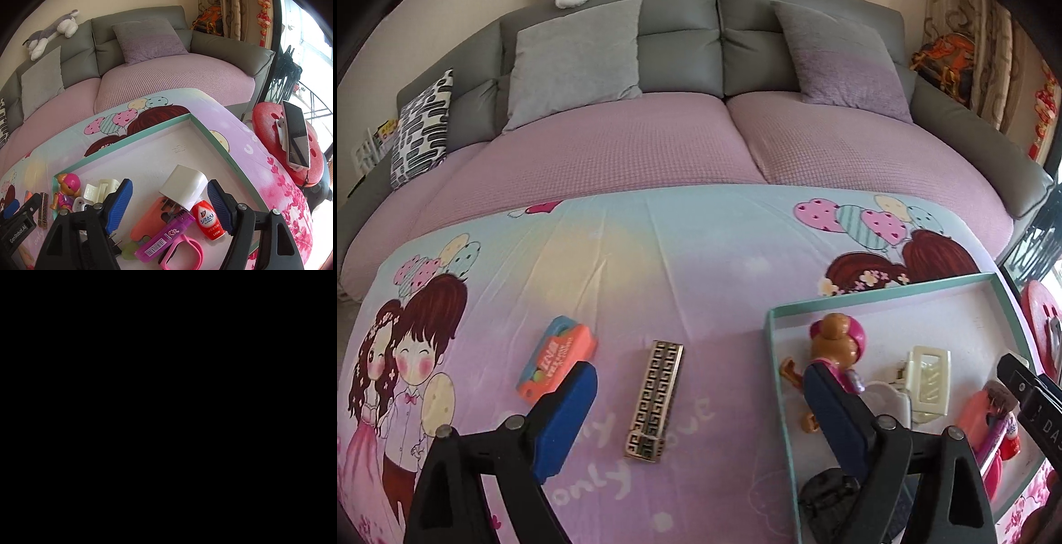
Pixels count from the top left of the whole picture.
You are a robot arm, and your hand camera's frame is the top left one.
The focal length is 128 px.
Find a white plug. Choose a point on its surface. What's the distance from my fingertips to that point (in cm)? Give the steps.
Where the fingertips would meet: at (169, 181), depth ≈ 12.9 cm
White plug: at (183, 189), depth ≈ 12.4 cm
Ahead = object depth - fingertip depth = 12.4 - 12.9 = -0.5 cm
Right of the fingertips ≈ 1.4 cm
Down from the fingertips ≈ 0.7 cm
Total distance = √(ahead² + right² + down²) = √((-0.5)² + 1.4² + 0.7²) = 1.6 cm
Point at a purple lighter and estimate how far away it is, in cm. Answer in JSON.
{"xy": [164, 237], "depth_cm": 11.2}
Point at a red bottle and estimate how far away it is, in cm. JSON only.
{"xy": [208, 217], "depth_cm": 12.7}
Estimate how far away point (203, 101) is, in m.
0.302
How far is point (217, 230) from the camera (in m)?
0.117
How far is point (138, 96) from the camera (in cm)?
39.0
